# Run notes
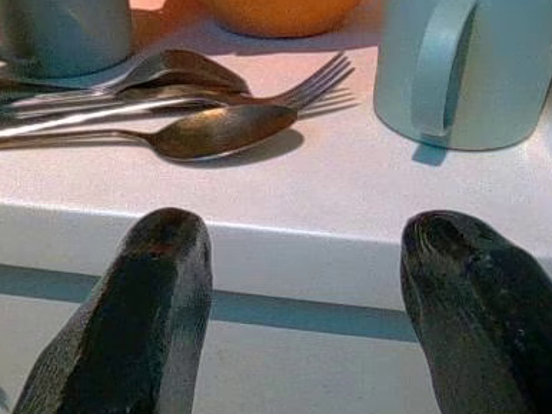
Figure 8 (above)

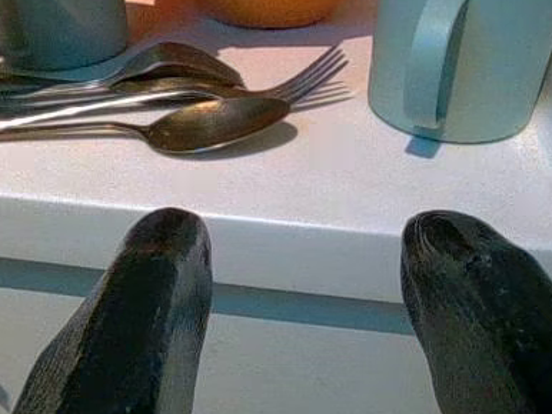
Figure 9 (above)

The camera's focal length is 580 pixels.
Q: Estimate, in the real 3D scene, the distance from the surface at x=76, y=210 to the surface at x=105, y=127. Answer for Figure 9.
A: approx. 5.0 cm
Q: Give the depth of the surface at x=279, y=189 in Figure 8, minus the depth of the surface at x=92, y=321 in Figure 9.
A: 16.4 cm
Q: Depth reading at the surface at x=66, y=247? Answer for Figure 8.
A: approx. 23.2 cm
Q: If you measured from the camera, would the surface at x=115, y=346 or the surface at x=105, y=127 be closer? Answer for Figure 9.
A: the surface at x=115, y=346
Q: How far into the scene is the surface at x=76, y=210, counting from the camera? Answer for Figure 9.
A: approx. 22.2 cm
